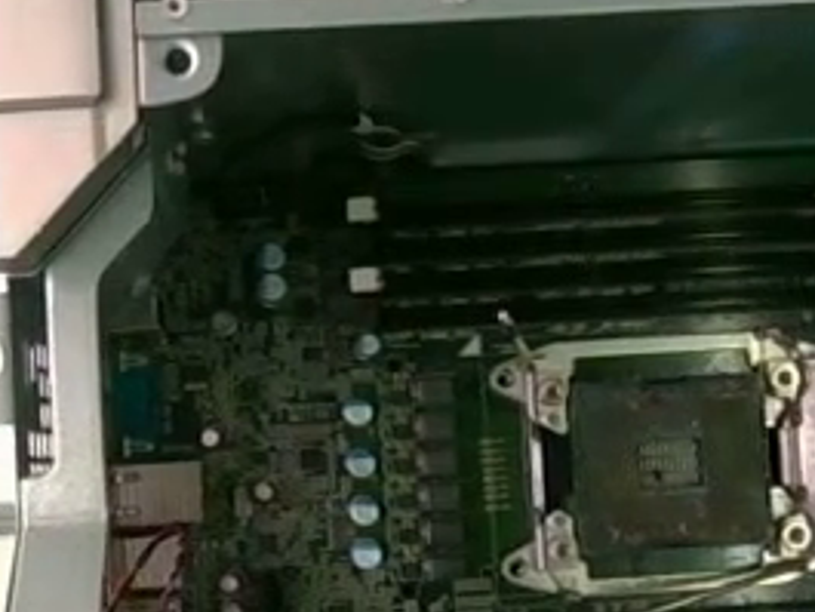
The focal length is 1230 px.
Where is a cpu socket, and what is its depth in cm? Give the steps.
Pixel: (678, 450)
Edge pixels: (659, 339), (674, 575)
Span in the image = √((674 - 659)² + (575 - 339)²) = 236 px
Physical span ≈ 7.0 cm
Depth = focal length · physical span / span in the image = 1230 · 7.0 / 236 = 36.5 cm
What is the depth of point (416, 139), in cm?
33.1
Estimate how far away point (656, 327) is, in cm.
36.1
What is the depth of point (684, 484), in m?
0.358
